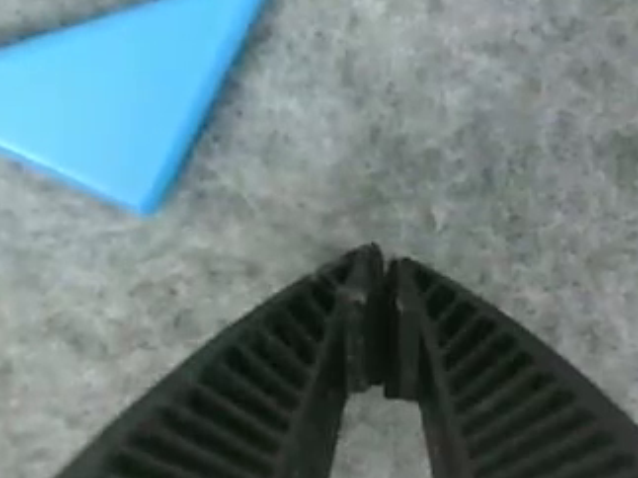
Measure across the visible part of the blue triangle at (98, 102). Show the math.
Physical span ≈ 2.3 cm
Edge pixels: (75, 27), (132, 210)
Apparent span = √((132 - 75)² + (210 - 27)²) = 192 px
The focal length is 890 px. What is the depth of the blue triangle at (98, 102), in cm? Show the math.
Distance = focal length × physical span / apparent span = 890 × 2.3 / 192 = 10.7 cm
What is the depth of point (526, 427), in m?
0.093
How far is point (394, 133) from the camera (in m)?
0.119
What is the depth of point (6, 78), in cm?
10.5
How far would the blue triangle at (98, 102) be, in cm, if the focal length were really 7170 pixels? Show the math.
Distance = focal length × physical span / apparent span = 7170 × 2.3 / 192 = 85.9 cm
